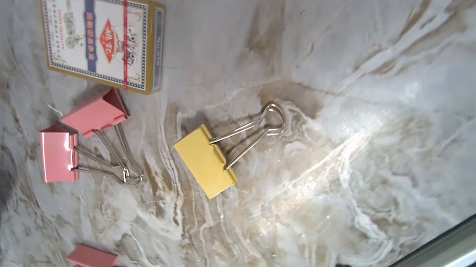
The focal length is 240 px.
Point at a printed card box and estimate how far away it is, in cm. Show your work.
Position in the image: (103, 28)
Edges: (43, 26), (162, 49)
Size in the image = √((162 − 43)² + (49 − 26)²) = 121 px
Actual size ≈ 8.9 cm
Depth = focal length × actual size / size in the image = 240 × 8.9 / 121 = 17.7 cm
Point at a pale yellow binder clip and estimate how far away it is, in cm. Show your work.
Position in the image: (198, 150)
Edges: (191, 173), (282, 111)
Size in the image = √((282 − 191)² + (173 − 111)²) = 110 px
Actual size ≈ 8.2 cm
Depth = focal length × actual size / size in the image = 240 × 8.2 / 110 = 17.9 cm
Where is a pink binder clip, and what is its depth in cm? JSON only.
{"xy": [91, 260], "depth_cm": 25.8}
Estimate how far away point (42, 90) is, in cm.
21.3
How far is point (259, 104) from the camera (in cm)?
17.5
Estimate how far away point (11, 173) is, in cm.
26.0
